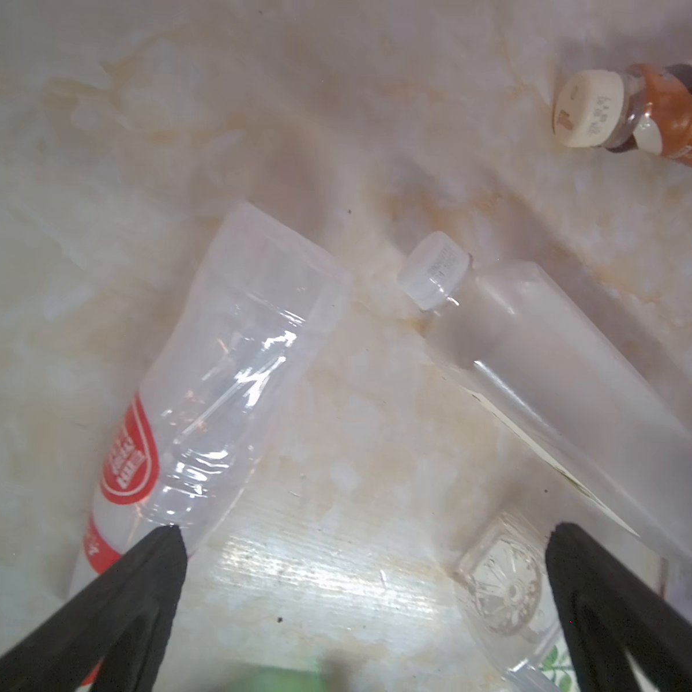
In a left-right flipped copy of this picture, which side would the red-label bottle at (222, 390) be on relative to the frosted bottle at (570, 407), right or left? right
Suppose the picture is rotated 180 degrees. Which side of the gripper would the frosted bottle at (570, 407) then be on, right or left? left
